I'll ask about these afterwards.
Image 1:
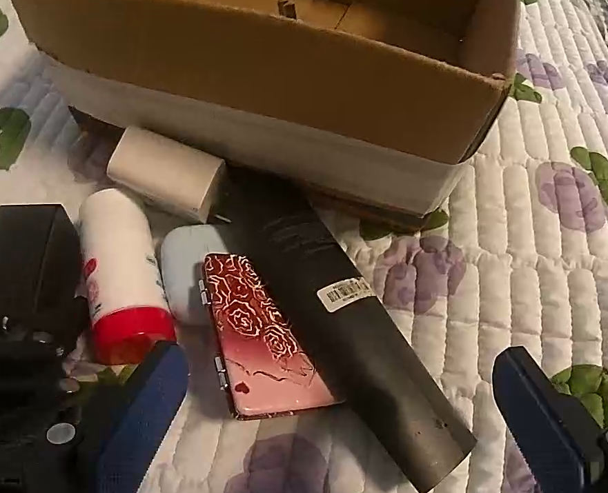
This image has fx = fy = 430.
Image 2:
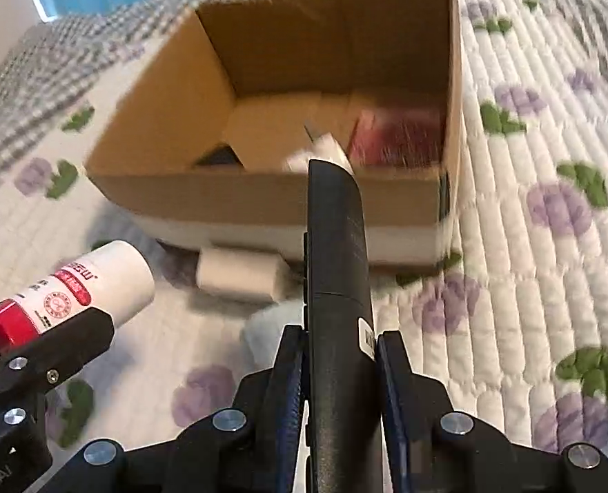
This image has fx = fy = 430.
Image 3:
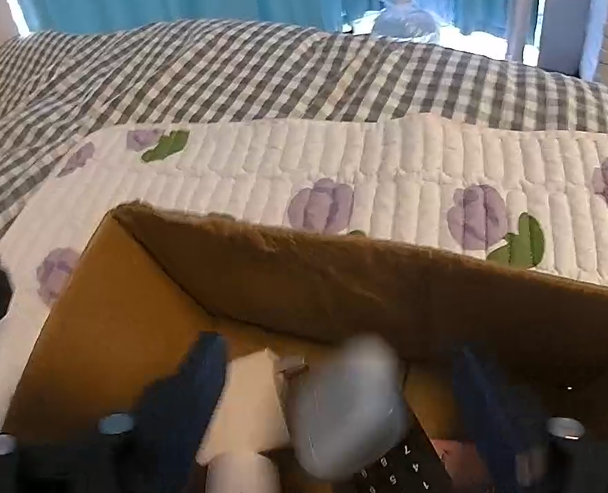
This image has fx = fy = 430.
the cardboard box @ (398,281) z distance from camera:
137 mm.
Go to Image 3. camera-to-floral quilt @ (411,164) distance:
269 mm.
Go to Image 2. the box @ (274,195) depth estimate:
210 mm.
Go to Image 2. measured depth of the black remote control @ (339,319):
111 mm.
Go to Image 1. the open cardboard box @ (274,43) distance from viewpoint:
123 mm.
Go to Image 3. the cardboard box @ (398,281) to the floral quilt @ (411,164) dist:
152 mm.
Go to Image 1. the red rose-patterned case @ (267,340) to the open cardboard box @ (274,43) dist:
104 mm.
